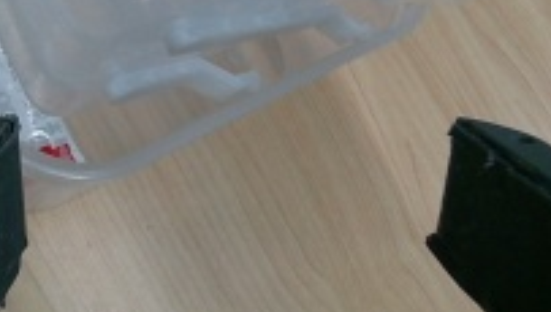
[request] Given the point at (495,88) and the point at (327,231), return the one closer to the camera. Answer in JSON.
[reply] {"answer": "point at (327,231)"}
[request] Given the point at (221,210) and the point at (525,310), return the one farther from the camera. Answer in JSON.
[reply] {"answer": "point at (221,210)"}
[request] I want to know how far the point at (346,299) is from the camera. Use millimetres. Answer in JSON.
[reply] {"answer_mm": 312}
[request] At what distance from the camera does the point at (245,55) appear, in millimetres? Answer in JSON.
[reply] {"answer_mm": 318}
